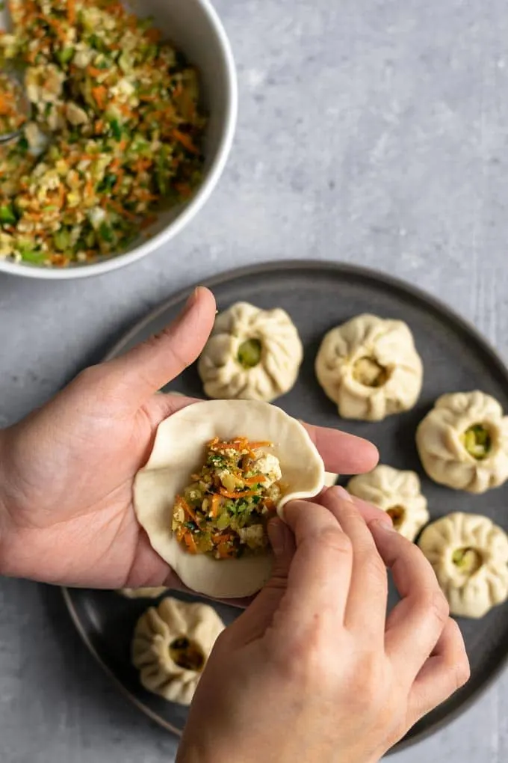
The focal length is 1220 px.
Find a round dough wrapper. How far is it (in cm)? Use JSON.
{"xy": [189, 459], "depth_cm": 55.0}
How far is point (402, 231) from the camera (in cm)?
63.3
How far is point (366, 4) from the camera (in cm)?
63.6
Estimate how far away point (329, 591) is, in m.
0.447
